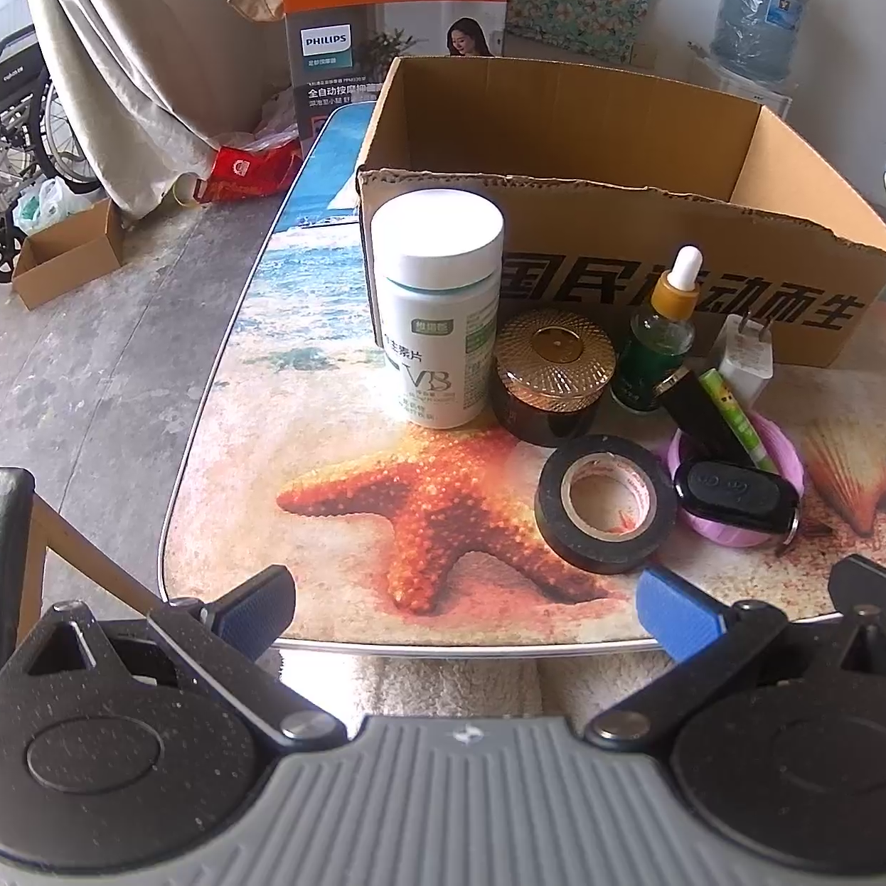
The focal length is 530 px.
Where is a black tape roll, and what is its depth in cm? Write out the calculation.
Pixel: (617, 547)
Edges: (541, 472), (667, 535)
Apparent size = sqrt((667 - 541)^2 + (535 - 472)^2) = 141 px
Real size ≈ 6.6 cm
Depth = focal length * real size / apparent size = 530 * 6.6 / 141 = 24.8 cm
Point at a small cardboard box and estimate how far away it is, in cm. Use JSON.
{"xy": [79, 248], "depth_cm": 100.0}
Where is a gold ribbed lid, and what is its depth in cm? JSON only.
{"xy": [554, 358], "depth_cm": 24.5}
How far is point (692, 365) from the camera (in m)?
0.308
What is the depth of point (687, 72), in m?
1.359
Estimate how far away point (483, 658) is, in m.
0.214
